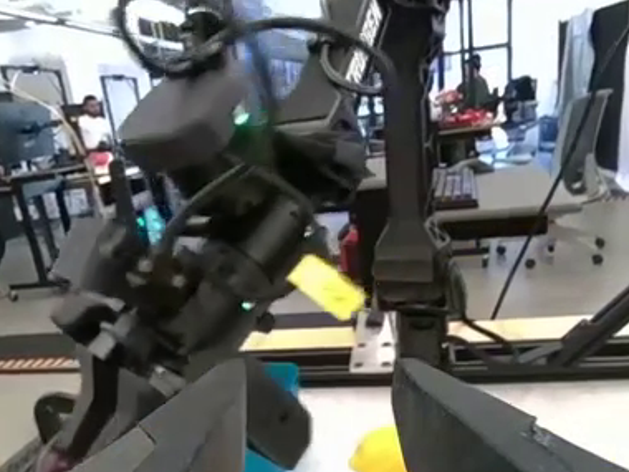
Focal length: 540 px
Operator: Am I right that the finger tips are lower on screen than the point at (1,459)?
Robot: No.
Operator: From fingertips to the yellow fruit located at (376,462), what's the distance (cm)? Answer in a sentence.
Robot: Right now, the yellow fruit located at (376,462) is 33.5 cm from the gripper tips.
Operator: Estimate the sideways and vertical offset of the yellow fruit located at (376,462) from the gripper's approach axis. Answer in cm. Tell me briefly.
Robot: You'd move 6.7 cm to the right and 21.0 cm down.
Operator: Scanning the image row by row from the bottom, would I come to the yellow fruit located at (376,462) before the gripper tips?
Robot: Yes.
